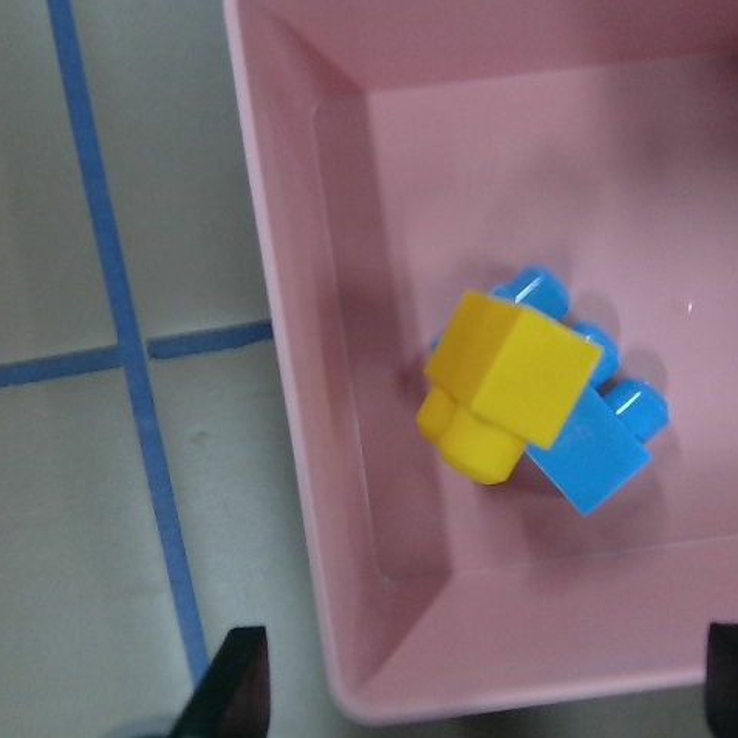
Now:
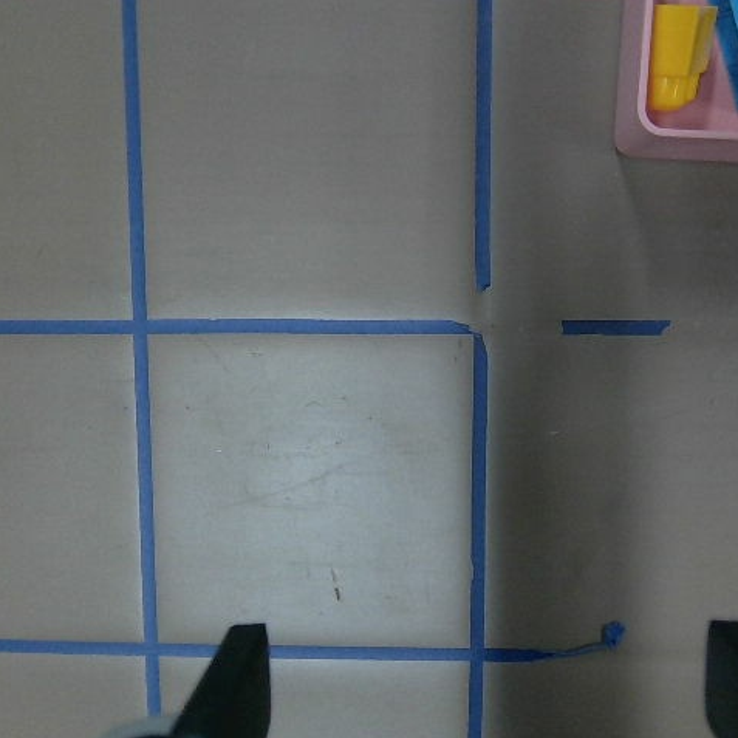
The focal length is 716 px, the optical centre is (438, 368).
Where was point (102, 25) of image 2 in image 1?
out of view
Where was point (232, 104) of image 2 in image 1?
out of view
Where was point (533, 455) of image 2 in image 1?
out of view
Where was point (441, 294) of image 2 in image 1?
hidden
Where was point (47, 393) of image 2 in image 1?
out of view
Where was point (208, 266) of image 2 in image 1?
out of view
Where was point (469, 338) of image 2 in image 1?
out of view
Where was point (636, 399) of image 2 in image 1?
out of view
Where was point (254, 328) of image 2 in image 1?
out of view
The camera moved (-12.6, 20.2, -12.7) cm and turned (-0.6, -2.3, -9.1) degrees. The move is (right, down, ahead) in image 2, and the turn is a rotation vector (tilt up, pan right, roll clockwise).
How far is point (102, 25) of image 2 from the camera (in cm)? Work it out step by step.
Match in image 1: out of view, so can't triangulate
Estimated depth ≈ 48.7 cm
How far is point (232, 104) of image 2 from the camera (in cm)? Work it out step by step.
Match in image 1: out of view, so can't triangulate
Estimated depth ≈ 49.0 cm
